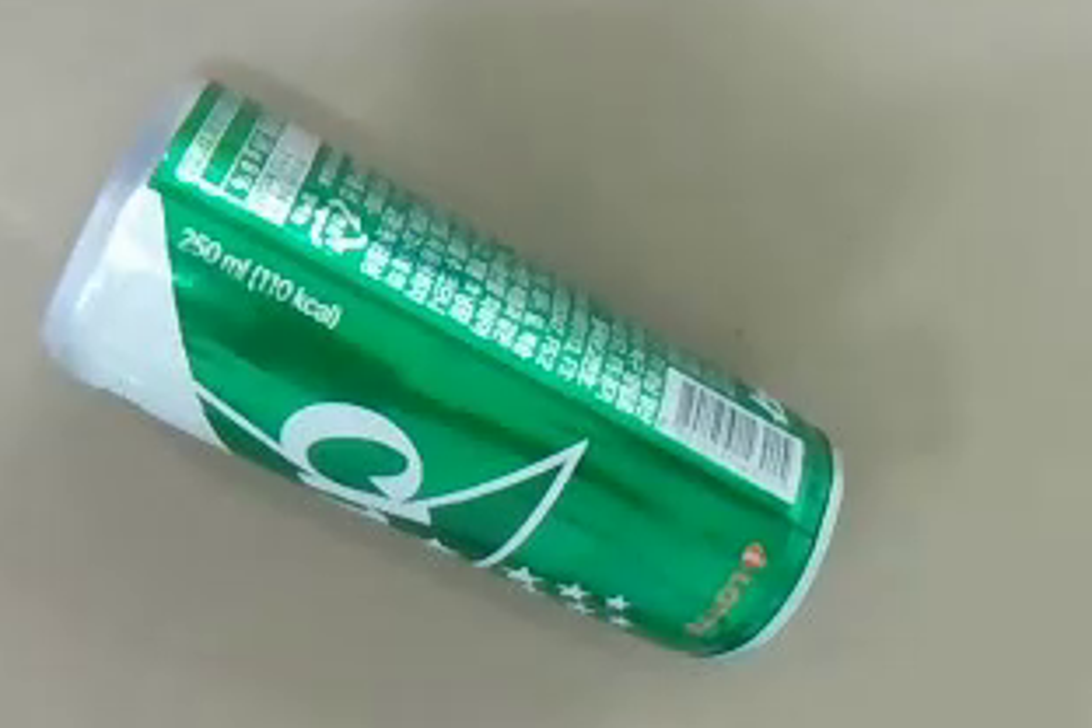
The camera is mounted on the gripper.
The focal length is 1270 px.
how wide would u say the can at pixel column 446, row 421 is 4 cm.
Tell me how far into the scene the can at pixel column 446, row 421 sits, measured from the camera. 18 cm.
